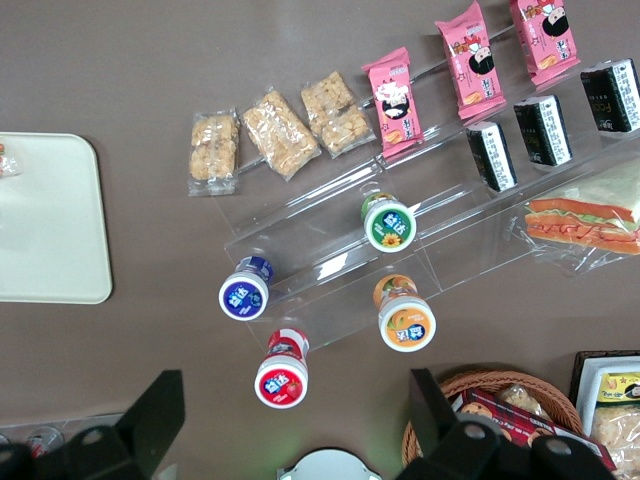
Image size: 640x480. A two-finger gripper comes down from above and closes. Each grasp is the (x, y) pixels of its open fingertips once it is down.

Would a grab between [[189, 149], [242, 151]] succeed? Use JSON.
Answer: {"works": true}

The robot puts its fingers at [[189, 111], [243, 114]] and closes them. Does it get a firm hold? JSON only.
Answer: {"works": false, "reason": "slips"}

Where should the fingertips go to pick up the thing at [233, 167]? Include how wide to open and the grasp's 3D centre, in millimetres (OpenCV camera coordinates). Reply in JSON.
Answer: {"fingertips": [[186, 154], [245, 154]], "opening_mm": 85, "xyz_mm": [-155, -123, 547]}

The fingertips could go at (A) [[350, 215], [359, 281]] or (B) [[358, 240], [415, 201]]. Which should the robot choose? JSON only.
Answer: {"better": "B", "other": "slips"}

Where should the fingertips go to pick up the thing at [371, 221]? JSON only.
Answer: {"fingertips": [[359, 238], [415, 203]]}

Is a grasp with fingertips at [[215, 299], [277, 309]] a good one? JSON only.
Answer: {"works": true}

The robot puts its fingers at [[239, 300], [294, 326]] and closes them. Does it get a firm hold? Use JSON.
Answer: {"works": false, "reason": "finger_hits_object"}

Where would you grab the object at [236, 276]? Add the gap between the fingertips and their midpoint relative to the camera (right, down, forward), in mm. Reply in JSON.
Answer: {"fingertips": [[219, 274], [276, 303]], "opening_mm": 76, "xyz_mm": [-92, 59, 466]}

